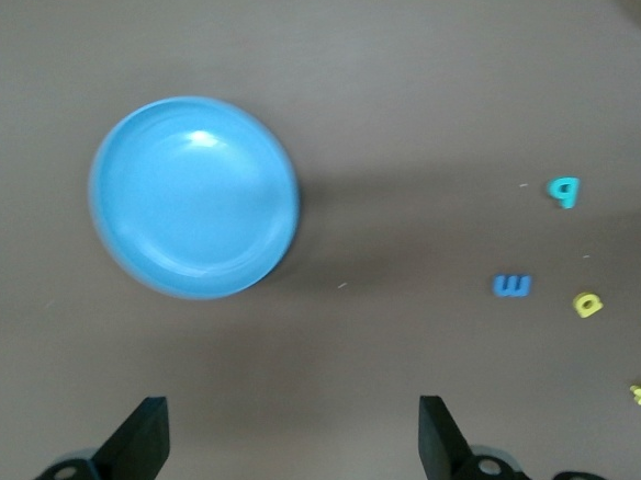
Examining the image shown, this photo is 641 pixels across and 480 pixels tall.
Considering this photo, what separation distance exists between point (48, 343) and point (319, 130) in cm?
38.8

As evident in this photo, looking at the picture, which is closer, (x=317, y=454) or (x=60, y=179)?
(x=60, y=179)

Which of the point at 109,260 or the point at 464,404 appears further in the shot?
the point at 464,404

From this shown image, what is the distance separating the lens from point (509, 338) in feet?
1.573

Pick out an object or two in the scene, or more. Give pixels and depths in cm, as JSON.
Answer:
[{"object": "blue plate", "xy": [194, 196], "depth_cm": 43.0}]

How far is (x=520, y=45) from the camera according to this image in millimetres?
395

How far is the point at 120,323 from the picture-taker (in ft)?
1.554

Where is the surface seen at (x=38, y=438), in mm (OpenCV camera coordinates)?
(-346, 245, 516)

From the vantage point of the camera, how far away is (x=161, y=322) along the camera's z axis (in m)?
0.473

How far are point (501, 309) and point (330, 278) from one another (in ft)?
0.633

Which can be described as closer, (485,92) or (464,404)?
(485,92)

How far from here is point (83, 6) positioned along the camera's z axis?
15.20 inches

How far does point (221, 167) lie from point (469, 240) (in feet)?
0.874

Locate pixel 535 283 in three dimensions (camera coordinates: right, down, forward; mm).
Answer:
(234, 47, 461)

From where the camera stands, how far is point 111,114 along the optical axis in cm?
41.2

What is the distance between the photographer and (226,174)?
424mm

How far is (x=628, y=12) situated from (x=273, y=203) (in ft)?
1.220

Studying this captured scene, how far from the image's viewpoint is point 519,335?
478 mm
